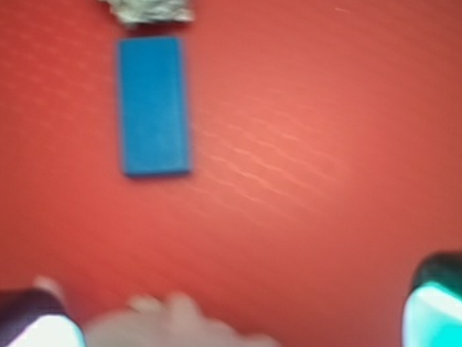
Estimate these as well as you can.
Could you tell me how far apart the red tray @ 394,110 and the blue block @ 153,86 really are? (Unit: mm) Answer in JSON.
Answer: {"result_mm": 113}
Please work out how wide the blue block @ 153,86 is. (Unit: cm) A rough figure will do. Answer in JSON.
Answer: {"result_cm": 3}
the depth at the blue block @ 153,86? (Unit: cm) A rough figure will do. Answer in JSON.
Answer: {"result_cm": 19}
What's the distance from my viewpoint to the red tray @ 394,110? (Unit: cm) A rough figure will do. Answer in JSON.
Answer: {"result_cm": 21}
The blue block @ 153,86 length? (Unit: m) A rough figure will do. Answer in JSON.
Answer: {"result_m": 0.06}
